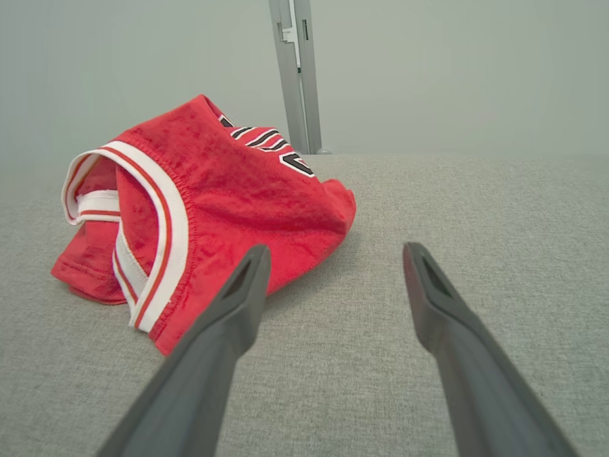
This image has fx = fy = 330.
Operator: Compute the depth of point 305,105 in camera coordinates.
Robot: Its depth is about 73.1 centimetres.
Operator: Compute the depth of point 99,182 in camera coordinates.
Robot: Its depth is about 25.8 centimetres.
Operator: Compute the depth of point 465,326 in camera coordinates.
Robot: Its depth is about 7.2 centimetres.
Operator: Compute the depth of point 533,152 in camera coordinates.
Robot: Its depth is about 67.5 centimetres.
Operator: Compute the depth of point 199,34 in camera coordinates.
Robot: Its depth is about 67.7 centimetres.
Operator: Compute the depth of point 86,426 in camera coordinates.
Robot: Its depth is about 18.3 centimetres.
